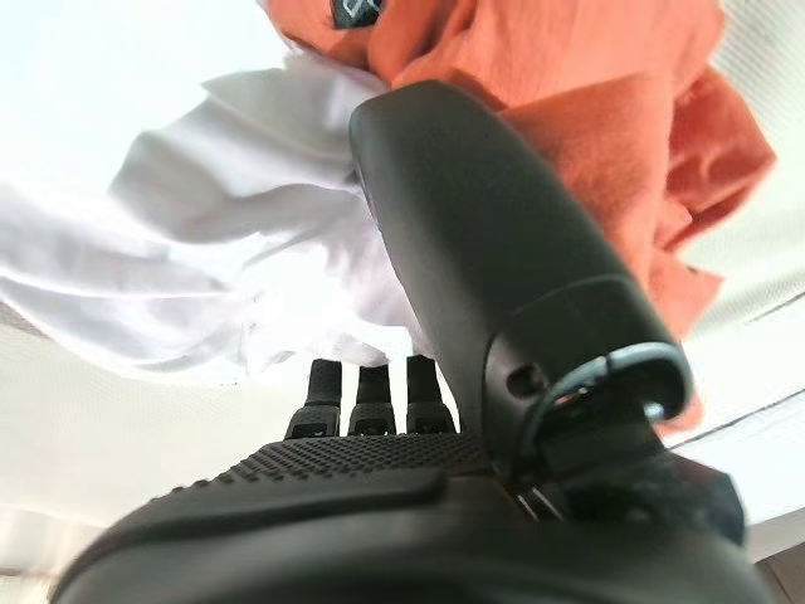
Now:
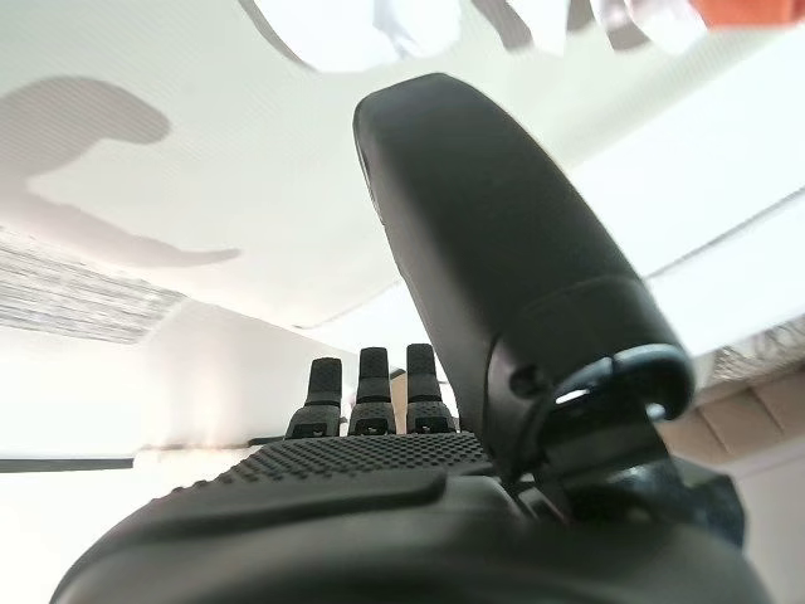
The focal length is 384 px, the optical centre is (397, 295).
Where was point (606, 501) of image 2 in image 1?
on the gripper
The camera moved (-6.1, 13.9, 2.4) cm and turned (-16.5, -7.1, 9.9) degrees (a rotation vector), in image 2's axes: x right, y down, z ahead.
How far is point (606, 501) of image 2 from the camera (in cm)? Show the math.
Match in image 1: it moves with the camera, so can't triangulate
Estimated depth: about 4.8 cm
